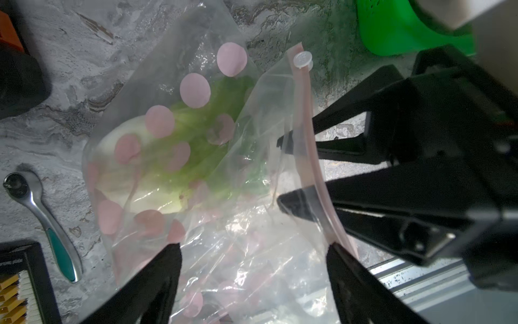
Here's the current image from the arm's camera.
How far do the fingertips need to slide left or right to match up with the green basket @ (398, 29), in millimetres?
Right: 140 millimetres.
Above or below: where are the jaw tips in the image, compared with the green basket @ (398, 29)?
Below.
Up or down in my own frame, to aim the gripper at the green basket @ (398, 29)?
Up.
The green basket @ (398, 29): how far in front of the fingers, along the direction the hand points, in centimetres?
~14.6 centimetres.
